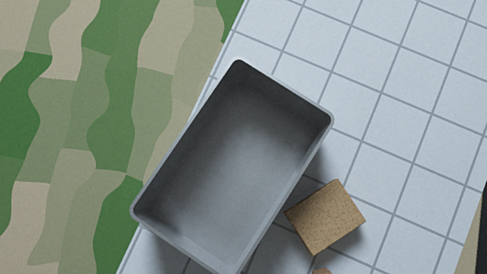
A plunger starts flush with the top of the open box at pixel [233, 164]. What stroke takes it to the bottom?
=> 3 inches
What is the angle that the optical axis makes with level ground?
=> 81°
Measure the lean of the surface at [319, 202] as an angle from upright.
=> 90°
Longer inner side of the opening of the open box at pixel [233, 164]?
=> 7 inches
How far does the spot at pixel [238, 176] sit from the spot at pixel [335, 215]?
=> 4 inches
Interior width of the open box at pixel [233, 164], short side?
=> 4 inches
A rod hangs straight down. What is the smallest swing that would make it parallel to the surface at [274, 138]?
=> 90°
